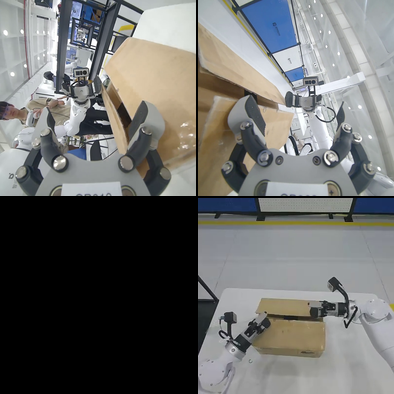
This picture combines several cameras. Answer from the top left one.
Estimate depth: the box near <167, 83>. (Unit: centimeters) 12.9 cm.
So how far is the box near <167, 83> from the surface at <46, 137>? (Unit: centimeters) 16.5 cm.
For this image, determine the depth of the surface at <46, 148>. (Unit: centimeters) 6.4 cm.
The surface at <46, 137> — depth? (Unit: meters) 0.072 m.
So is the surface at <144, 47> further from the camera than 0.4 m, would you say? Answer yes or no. No.
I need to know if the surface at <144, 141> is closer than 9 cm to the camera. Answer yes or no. Yes.
